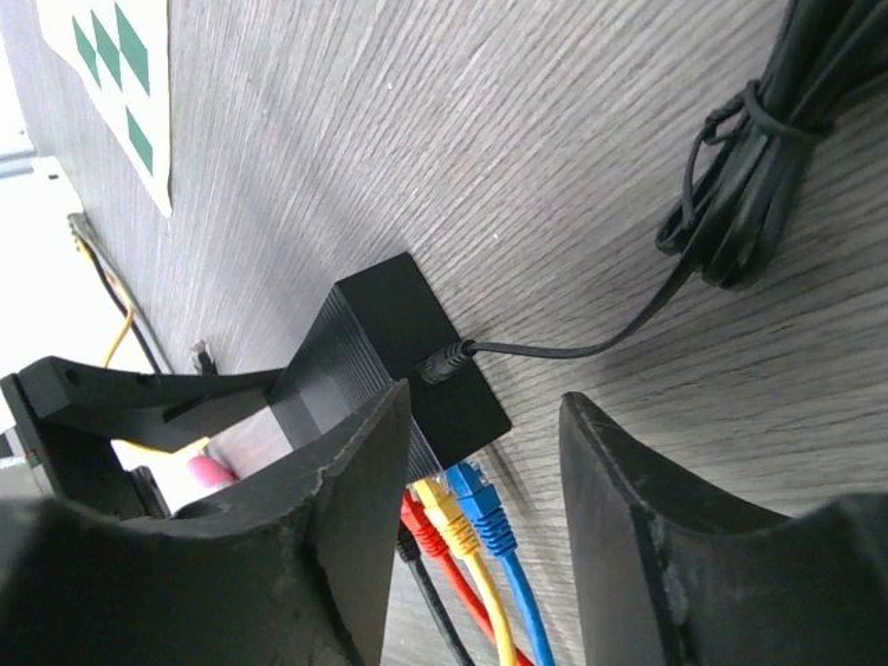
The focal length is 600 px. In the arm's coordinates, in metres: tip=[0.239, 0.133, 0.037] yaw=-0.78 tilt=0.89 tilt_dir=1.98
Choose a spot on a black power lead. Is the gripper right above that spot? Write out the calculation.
Black power lead: pixel (856, 45)
Spot straight below the gripper: (547, 364)
Offset right in the image: about 0.056 m
Offset up in the image: about 0.086 m
Image right, in the arm's axes = (cos(yaw), sin(yaw)) = (cos(-0.78), sin(-0.78)) = (0.711, -0.703)
Image up, in the arm's axes = (-sin(yaw), cos(yaw)) = (0.703, 0.711)
Move = offset right * image right + offset up * image up = 0.056 * (0.711, -0.703) + 0.086 * (0.703, 0.711) = (0.100, 0.022) m
Goal = tip + move = (0.239, 0.133) + (0.100, 0.022) = (0.339, 0.155) m
Length of the move = sqrt(0.100^2 + 0.022^2) = 0.102 m
Lined up (within 0.02 m)? 0.102 >= 0.02, so no
